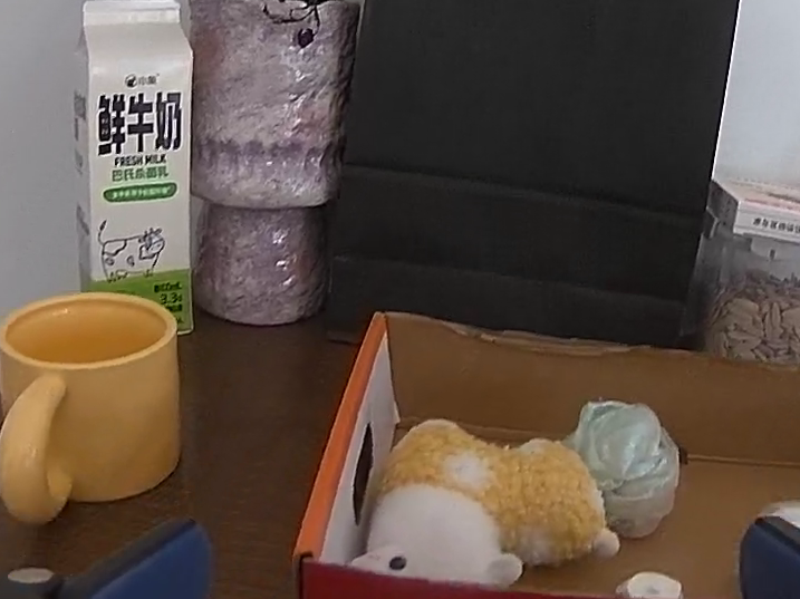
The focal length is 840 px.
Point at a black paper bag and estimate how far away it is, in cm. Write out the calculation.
Pixel: (538, 109)
Endpoints: (359, 42), (722, 97)
Apparent size = √((722 - 359)² + (97 - 42)²) = 367 px
True size ≈ 25.0 cm
Distance from the camera = focal length · true size / apparent size = 840 · 25.0 / 367 = 57.2 cm
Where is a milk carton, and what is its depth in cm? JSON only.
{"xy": [134, 165], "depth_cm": 51.3}
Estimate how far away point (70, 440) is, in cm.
35.7
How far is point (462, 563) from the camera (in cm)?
30.7
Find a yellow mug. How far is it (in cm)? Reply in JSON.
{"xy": [92, 399], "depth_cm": 35.5}
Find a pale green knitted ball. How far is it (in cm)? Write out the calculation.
Pixel: (625, 462)
Endpoints: (597, 401), (662, 521)
Apparent size = √((662 - 597)² + (521 - 401)²) = 136 px
True size ≈ 6.9 cm
Distance from the camera = focal length · true size / apparent size = 840 · 6.9 / 136 = 42.6 cm
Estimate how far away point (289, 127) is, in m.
0.552
